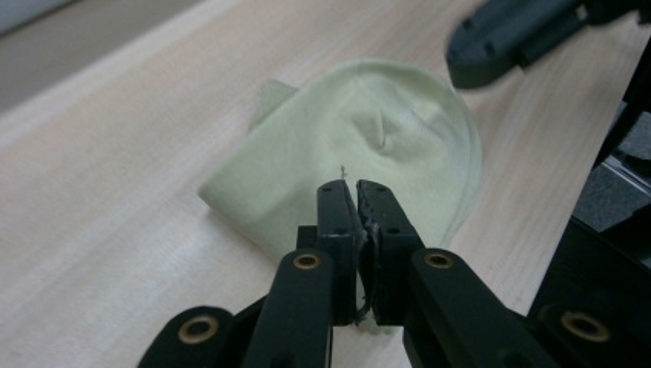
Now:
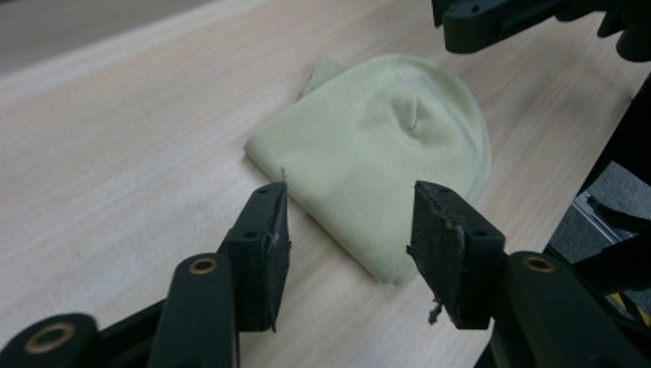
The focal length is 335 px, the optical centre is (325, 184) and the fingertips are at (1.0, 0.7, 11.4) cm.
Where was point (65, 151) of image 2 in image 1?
out of view
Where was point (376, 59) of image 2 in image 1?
[334, 68]
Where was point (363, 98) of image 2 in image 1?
[323, 119]
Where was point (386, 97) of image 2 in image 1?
[346, 115]
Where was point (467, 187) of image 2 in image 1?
[455, 202]
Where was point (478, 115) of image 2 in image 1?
[457, 110]
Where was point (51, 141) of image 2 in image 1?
out of view
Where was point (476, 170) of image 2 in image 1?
[464, 178]
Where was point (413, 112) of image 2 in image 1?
[380, 128]
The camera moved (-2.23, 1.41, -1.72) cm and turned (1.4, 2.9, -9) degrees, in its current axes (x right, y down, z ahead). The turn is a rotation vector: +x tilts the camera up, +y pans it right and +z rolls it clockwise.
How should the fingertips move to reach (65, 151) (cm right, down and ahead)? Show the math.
Match in image 1: out of view, so can't triangulate
Depth by eye: about 12.0 cm
Right of the camera: about -9.5 cm
Down from the camera: about -1.2 cm
From the fingertips = (right, down, depth) - fingertips = (-9.5, -1.2, 12.0) - (1.0, 0.7, 11.4) = (-10.5, -1.9, 0.6) cm
If I closed now, would that point be between the fingertips? no
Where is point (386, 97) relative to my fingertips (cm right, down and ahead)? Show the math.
Match in image 1: (346, 115)
Lens distortion: small
With the camera's turn undone = (346, 115) rotated by (-1.4, -2.9, 9) degrees = (339, 126)
Shift in x = 339 - 386 = -47 px
Pixels from centre = 339 - 325 = 14 px
Depth = (focal length * move right - pixels from centre * move ahead) / shift = (335 * (-2.23) - 14 * (-1.72)) / (-47) = (-747.05 - (-24.08)) / (-47) = -722.97 / (-47) = 15.4 cm
Right of the camera = (x - centre x) * depth / focal length = (386 - 325) * 15.4 / 335 = 2.8 cm
Down from the camera = (y - centre y) * depth / focal length = (97 - 184) * 15.4 / 335 = -4.0 cm
From the fingertips = (right, down, depth) - fingertips = (2.8, -4.0, 15.4) - (1.0, 0.7, 11.4) = (1.8, -4.7, 4.0) cm
If I closed now, would that point be between the fingertips? no
